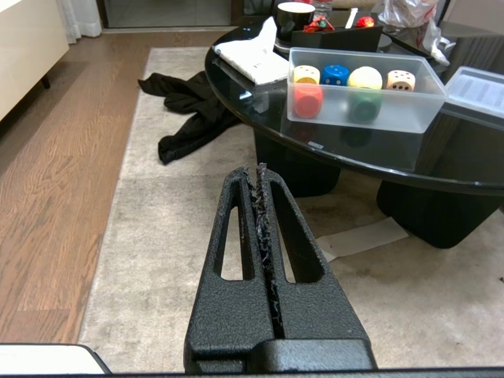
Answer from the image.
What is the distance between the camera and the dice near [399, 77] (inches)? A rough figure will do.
25 in
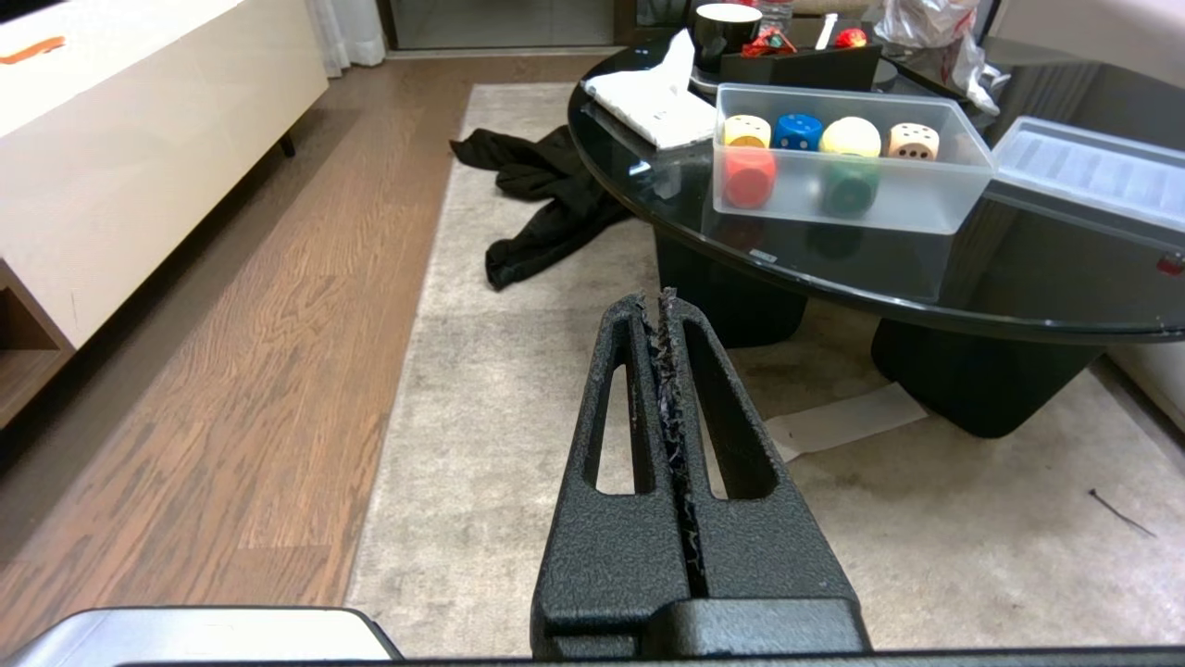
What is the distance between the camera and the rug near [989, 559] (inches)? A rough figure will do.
31 in
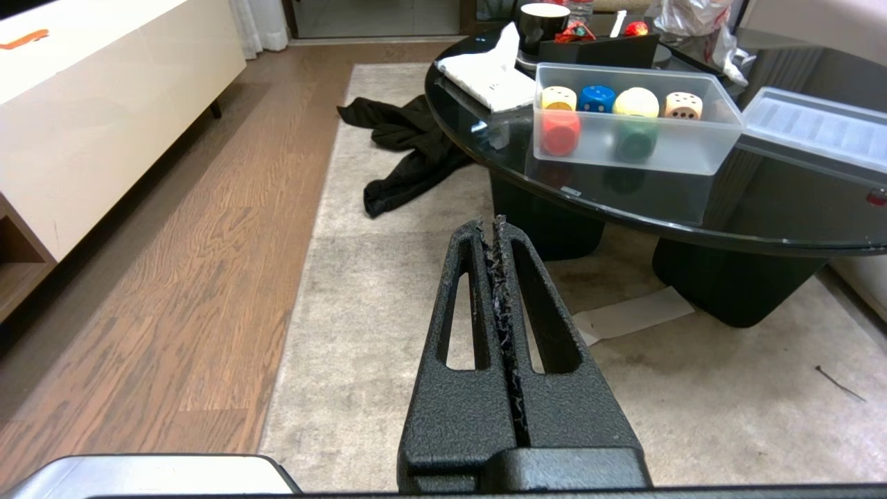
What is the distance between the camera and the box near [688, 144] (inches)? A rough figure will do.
22 in
